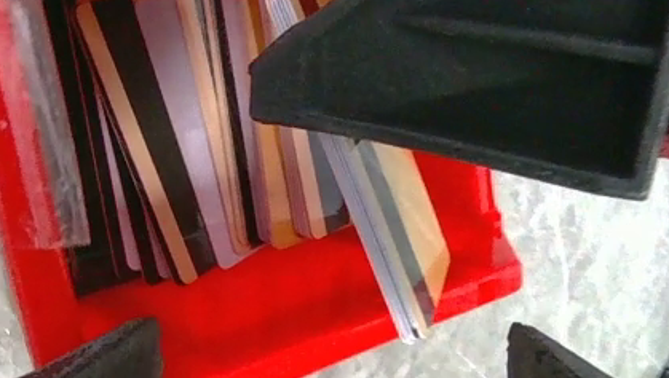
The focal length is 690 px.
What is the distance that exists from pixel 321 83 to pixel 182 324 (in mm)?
83

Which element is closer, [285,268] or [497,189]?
[285,268]

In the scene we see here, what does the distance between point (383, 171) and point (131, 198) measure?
81 millimetres

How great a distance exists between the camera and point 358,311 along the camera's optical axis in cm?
18.3

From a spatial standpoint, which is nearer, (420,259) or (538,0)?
(538,0)

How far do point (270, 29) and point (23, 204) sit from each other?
110 millimetres

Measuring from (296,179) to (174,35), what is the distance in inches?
2.26

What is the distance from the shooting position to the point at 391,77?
0.14 meters

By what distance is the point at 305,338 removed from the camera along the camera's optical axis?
0.558 ft

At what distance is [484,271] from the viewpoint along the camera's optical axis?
20.9 centimetres

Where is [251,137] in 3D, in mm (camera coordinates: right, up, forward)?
(-26, 16, 224)

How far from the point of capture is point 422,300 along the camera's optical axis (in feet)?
0.53

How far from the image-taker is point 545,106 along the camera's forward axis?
0.415ft

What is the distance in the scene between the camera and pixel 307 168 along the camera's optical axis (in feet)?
0.75

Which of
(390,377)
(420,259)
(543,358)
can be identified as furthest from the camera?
(390,377)

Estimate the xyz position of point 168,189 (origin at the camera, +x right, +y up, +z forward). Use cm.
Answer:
(-4.9, 0.0, 20.9)

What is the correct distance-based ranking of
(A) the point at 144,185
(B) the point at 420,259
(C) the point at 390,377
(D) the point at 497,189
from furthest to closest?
(D) the point at 497,189, (C) the point at 390,377, (A) the point at 144,185, (B) the point at 420,259

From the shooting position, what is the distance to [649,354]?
0.41 meters

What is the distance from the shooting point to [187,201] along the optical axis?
21.4cm

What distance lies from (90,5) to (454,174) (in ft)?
0.43

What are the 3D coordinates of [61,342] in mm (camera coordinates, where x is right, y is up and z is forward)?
(-54, -30, 135)

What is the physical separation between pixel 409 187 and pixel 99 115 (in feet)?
0.29

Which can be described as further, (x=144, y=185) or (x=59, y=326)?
(x=144, y=185)
